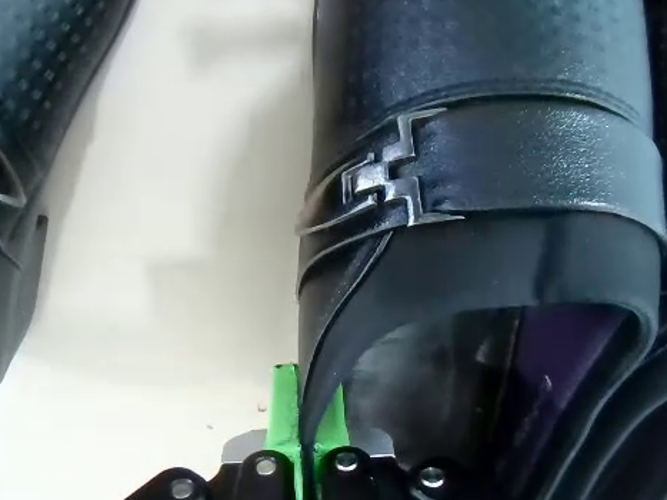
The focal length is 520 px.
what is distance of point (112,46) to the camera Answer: 14.8cm
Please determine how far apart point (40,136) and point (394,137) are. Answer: 9.4cm
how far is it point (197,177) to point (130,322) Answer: 6.6cm
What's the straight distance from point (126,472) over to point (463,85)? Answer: 22.9cm
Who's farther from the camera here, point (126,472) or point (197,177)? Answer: point (126,472)
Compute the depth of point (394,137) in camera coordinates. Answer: 10.0cm
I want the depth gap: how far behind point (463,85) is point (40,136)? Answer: 2.6cm
